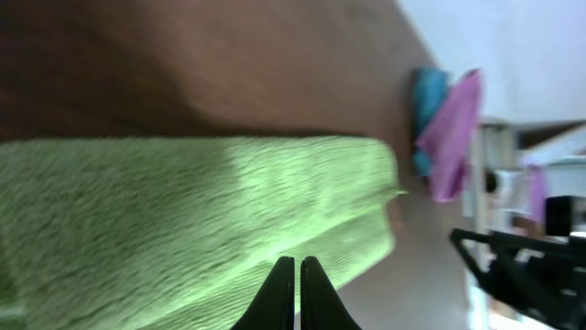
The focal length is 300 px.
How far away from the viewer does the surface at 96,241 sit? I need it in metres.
0.110m

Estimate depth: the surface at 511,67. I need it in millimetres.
734mm

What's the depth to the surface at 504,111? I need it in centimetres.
104.4cm

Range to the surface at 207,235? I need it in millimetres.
143mm

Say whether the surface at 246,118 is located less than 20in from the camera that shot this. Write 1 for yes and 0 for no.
1

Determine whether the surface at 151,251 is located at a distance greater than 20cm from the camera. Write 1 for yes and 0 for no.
0

